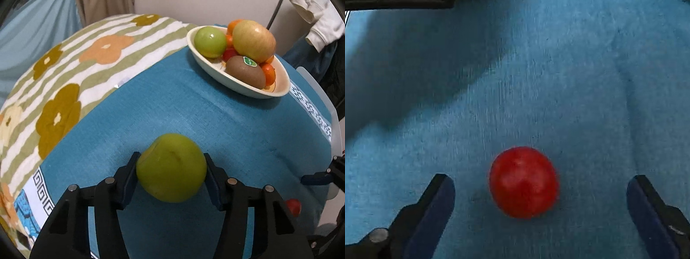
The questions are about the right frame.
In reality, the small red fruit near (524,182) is 3.1 centimeters wide.
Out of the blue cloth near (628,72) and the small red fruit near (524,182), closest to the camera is the small red fruit.
